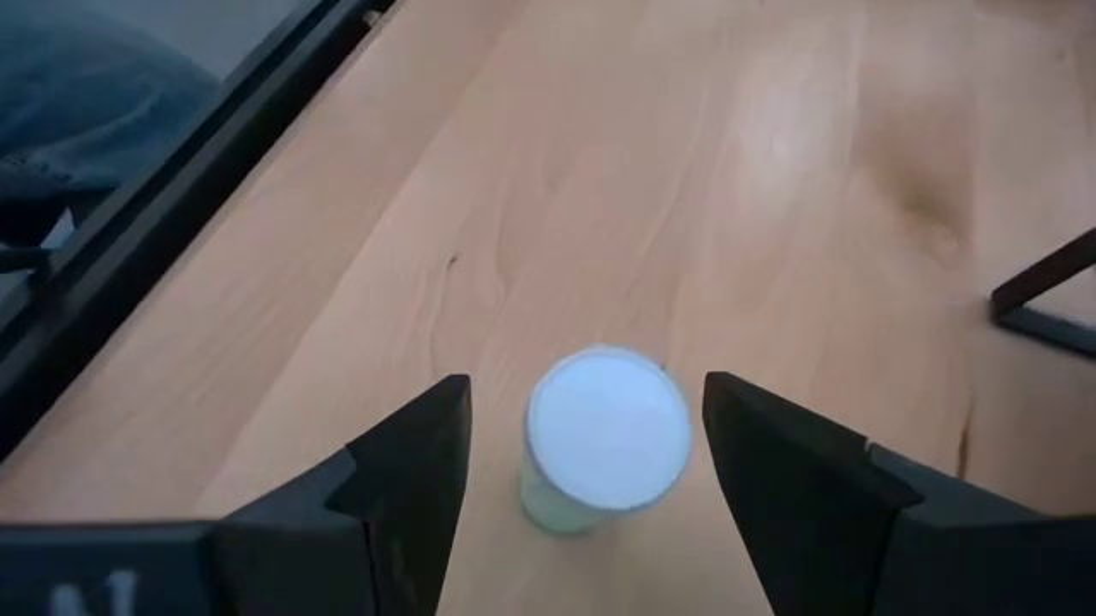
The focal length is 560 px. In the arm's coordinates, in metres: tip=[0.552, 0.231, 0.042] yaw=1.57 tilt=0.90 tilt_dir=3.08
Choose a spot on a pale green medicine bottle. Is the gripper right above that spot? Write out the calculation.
Pale green medicine bottle: pixel (598, 449)
Spot straight below the gripper: (599, 401)
Error right in the picture ≈ -0.003 m
Error up in the picture ≈ -0.015 m
Picture right, in the arm's axes = (cos(yaw), sin(yaw)) = (cos(1.57), sin(1.57)) = (0.001, 1.000)
Picture up, in the arm's axes = (-sin(yaw), cos(yaw)) = (-1.000, 0.001)
Move = error right × picture right + error up × picture up = -0.003 × (0.001, 1.000) + (-0.015) × (-1.000, 0.001) = (0.015, -0.003) m
New position = tip + move = (0.552, 0.231) + (0.015, -0.003) = (0.567, 0.228) m
Length of the move = √(0.015² + (-0.003)²) = 0.015 m
Lined up (within 0.02 m)? 0.015 < 0.02, so yes
